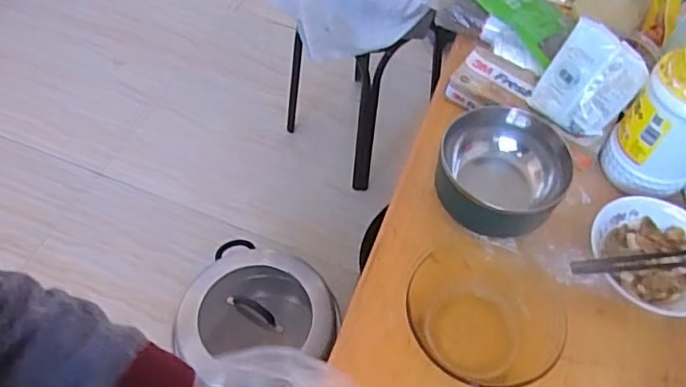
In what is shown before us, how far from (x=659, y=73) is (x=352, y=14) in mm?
634

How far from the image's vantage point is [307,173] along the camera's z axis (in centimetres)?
175.5

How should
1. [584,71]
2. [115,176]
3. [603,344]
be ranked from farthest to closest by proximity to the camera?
[115,176]
[584,71]
[603,344]

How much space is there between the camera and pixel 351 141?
1.76 metres

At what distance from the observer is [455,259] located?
2.387ft

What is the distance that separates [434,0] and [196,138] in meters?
0.93

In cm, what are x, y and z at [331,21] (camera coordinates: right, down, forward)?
(-2.3, -35.1, 119.7)

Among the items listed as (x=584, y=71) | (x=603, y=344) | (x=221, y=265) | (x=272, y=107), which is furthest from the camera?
(x=272, y=107)

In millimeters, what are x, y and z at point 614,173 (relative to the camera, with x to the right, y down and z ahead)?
(364, -27, 783)

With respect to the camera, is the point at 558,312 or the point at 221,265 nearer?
the point at 558,312

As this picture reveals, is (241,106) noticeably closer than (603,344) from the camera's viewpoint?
No

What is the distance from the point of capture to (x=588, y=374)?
65.3cm

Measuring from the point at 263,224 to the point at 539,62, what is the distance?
1000 mm

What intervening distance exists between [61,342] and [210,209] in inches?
51.86

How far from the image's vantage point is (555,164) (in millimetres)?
711

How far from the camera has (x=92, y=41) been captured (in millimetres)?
2006

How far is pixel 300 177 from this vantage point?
5.725ft

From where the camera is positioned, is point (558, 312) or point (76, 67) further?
point (76, 67)

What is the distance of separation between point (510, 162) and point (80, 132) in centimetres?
144.5

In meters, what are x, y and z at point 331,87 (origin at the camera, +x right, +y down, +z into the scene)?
(-0.040, -0.377, 2.079)

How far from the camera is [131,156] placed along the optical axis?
68.90 inches

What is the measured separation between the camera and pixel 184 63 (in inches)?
79.96

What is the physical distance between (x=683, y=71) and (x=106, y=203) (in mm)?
1459
